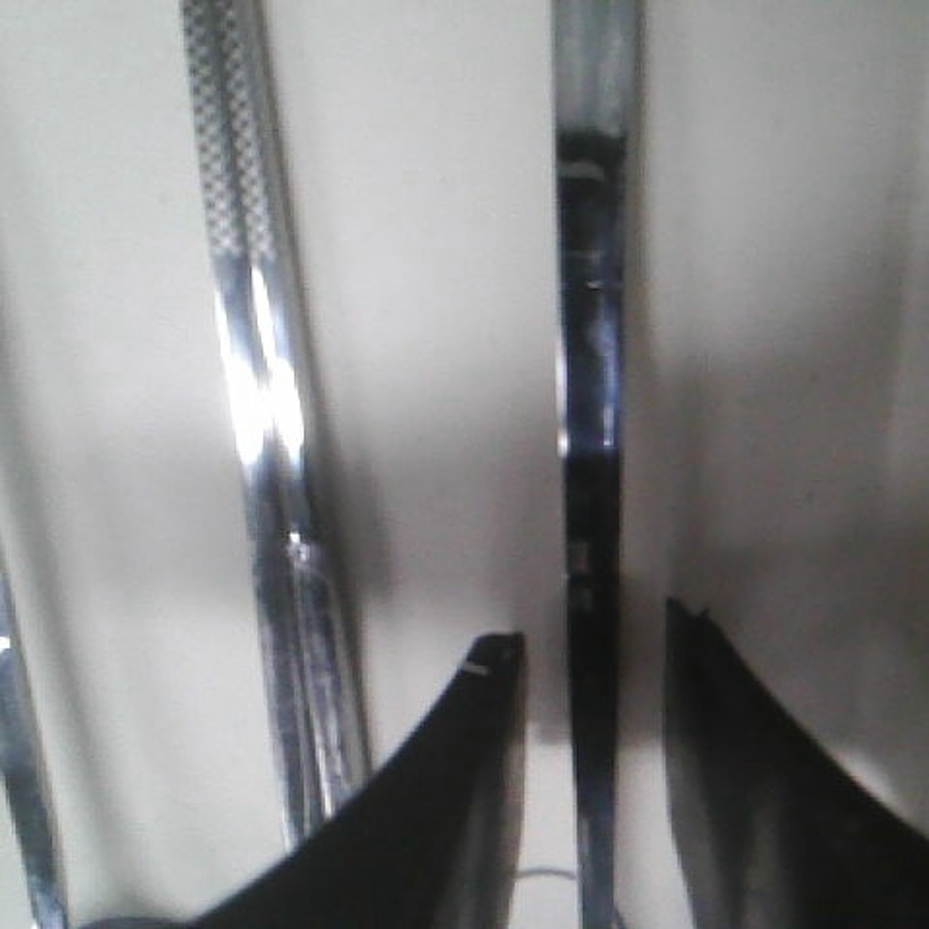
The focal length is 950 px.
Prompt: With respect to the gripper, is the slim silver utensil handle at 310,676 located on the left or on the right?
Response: Going by the photo, left.

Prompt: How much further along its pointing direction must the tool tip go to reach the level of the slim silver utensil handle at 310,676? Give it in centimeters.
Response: Roughly 1.6 centimeters ahead of the tips.

